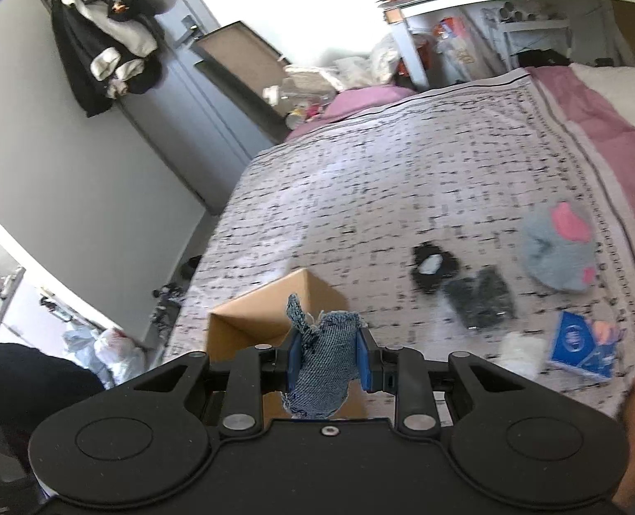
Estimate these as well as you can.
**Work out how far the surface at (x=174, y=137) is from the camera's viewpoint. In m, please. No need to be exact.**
1.43 meters

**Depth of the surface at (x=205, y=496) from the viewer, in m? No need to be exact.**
0.04 meters

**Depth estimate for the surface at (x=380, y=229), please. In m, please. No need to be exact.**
0.42 meters

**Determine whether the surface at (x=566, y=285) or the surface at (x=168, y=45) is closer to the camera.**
the surface at (x=566, y=285)

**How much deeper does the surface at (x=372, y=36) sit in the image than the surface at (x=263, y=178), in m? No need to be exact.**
0.19 meters

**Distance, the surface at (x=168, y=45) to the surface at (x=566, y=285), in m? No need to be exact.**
1.53 meters

